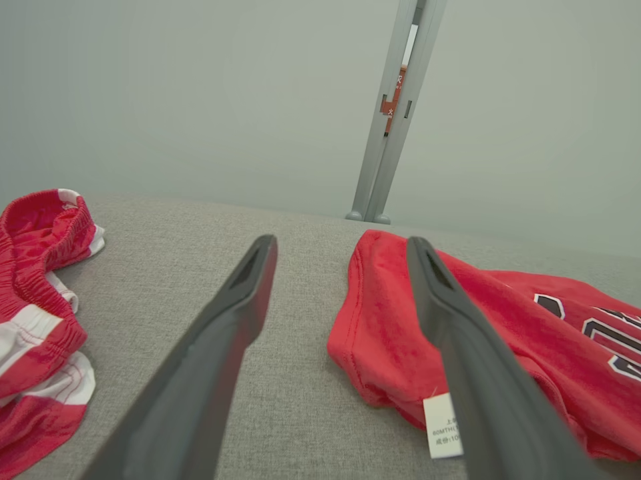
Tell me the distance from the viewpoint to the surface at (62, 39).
Roughly 55.4 cm
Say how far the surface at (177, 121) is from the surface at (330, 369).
Roughly 59.6 cm
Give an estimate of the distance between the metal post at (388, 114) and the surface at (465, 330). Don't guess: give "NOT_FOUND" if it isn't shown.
Roughly 65.0 cm
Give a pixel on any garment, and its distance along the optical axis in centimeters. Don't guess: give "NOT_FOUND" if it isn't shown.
(558, 356), 20.9 cm
